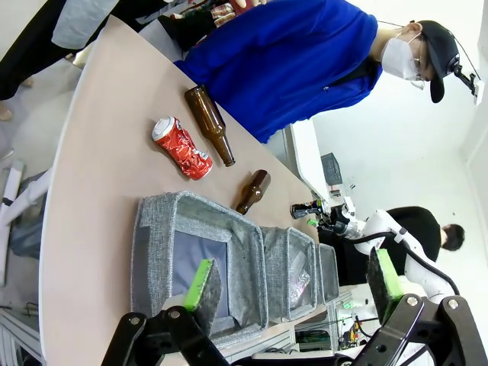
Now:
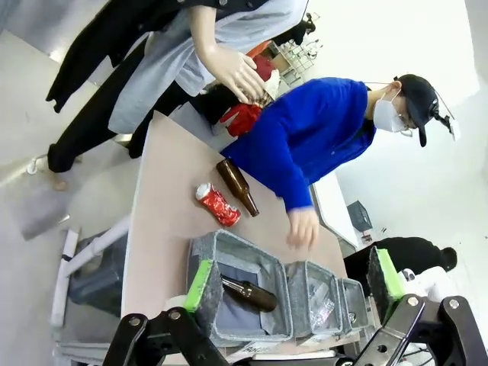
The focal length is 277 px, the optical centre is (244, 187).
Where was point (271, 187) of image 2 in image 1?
[251, 130]
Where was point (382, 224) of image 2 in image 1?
[352, 180]
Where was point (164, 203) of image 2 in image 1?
[105, 146]
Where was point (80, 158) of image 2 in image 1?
[30, 82]
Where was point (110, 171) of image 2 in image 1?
[64, 97]
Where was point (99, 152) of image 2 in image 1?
[53, 75]
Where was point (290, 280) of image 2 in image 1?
[267, 253]
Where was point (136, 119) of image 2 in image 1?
[88, 28]
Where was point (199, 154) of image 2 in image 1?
[164, 78]
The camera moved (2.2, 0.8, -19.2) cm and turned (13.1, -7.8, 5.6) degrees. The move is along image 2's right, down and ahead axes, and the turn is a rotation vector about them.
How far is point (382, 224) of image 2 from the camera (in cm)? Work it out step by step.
In image 1: (352, 180)
Lens distortion: too large to triangulate
Depth ~ 360.2 cm
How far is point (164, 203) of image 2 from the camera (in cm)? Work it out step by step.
In image 1: (105, 146)
Lens distortion: too large to triangulate
Depth ~ 58.1 cm
